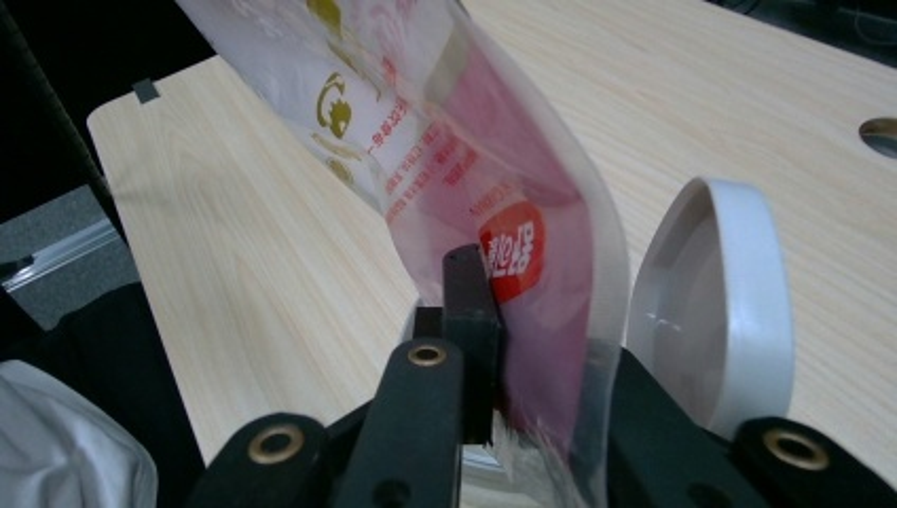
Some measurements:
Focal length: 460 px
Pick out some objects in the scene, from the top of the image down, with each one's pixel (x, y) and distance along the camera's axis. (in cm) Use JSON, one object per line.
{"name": "white round lid", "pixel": [749, 200], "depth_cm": 10.6}
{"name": "gray cloth", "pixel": [58, 447], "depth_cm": 31.2}

